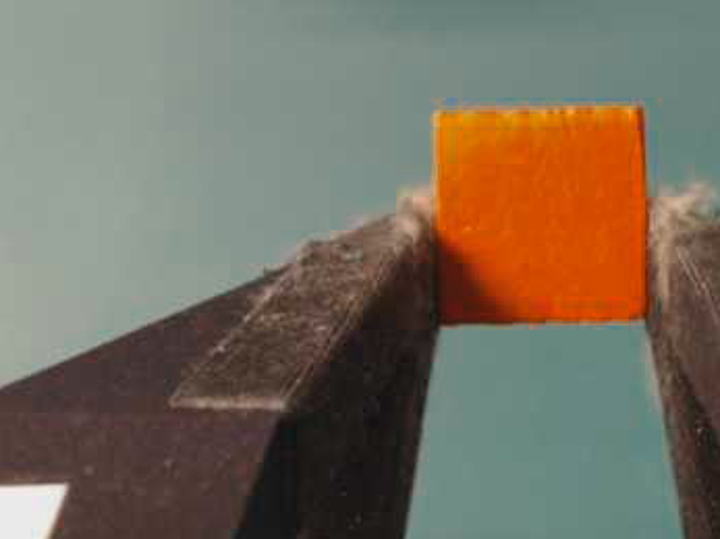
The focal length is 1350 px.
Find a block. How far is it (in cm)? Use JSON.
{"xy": [542, 185], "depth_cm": 15.6}
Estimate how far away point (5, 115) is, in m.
0.336
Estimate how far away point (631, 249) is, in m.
0.155
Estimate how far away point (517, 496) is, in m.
0.305
